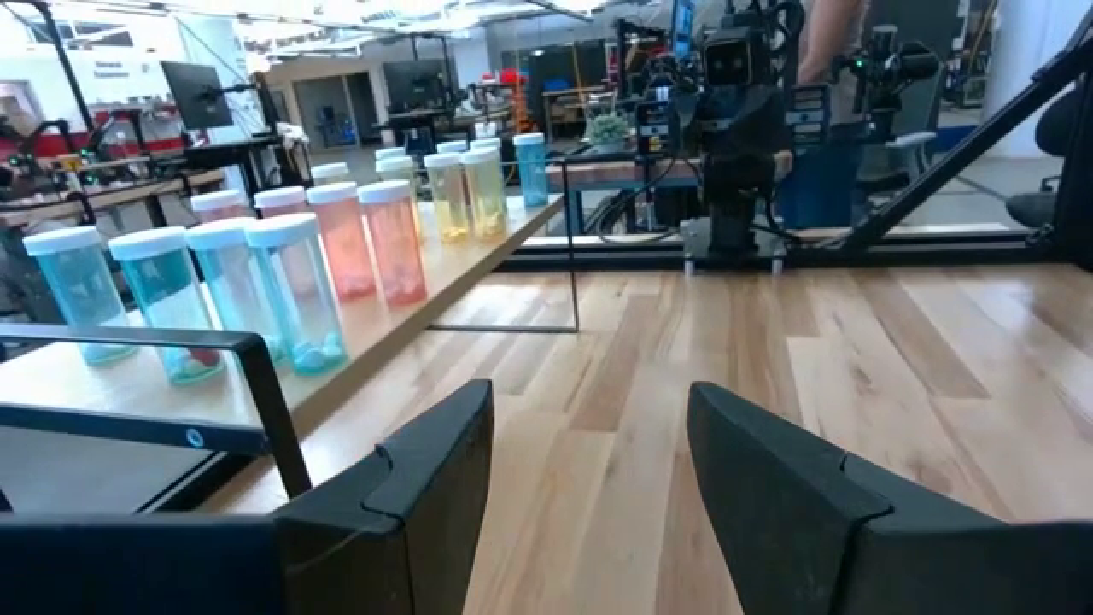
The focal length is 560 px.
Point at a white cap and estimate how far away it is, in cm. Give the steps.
Location: (275, 231)
Edges: (246, 236), (316, 224)
Apparent span = √((316 - 246)² + (236 - 224)²) = 71 px
Physical span ≈ 2.5 cm
Depth = focal length · physical span / apparent span = 560 · 2.5 / 71 = 19.7 cm
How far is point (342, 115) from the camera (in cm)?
476.0
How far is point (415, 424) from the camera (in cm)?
8.3
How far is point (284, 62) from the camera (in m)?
4.51
